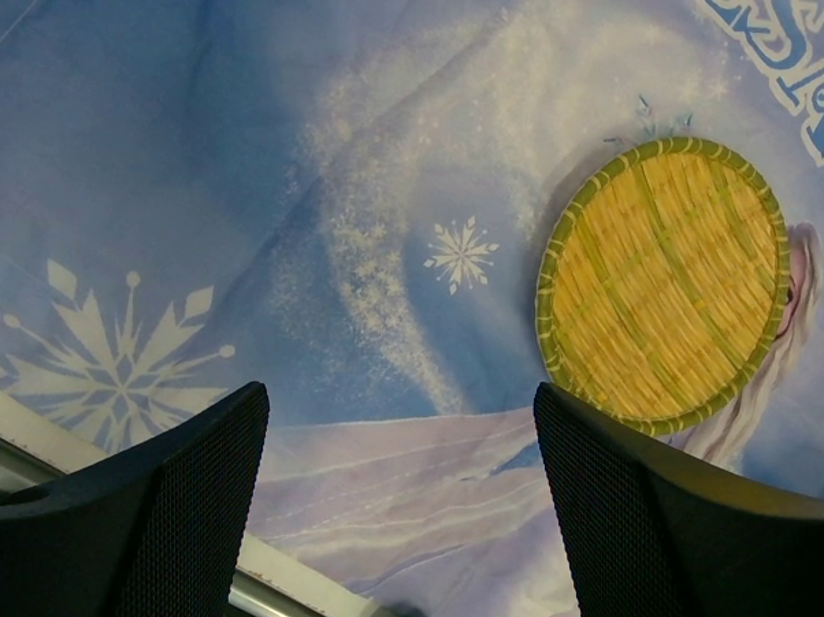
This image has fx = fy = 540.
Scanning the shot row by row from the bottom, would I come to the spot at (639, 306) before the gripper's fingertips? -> No.
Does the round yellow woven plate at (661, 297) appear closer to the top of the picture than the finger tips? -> Yes.
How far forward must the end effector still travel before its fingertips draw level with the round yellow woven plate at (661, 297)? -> Roughly 142 millimeters ahead of the tips.
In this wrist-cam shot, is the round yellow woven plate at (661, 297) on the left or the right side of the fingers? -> Looks like right.
